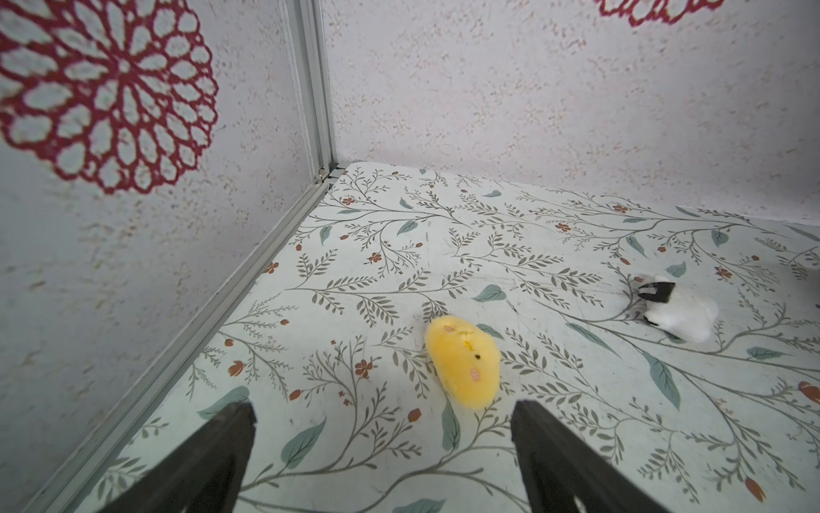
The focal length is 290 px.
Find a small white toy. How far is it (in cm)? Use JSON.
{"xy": [678, 313], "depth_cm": 22.0}
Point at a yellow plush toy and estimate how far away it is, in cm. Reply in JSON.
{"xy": [463, 361], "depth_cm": 18.9}
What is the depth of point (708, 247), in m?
0.31
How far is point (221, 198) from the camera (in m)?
0.32
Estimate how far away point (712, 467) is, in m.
0.17
